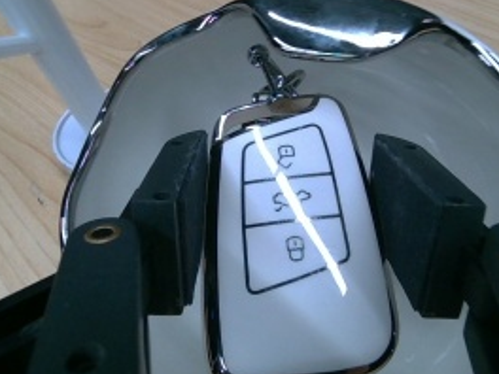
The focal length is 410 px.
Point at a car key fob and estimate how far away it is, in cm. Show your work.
Pixel: (297, 291)
Edge pixels: (208, 215), (369, 209)
Size in pixels = √((369 - 208)² + (215 - 209)²) = 161 px
Actual size ≈ 3.7 cm
Depth = focal length × actual size / size in pixels = 410 × 3.7 / 161 = 9.4 cm
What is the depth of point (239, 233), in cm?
9.3
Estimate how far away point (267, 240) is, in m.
0.092
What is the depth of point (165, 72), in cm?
13.2
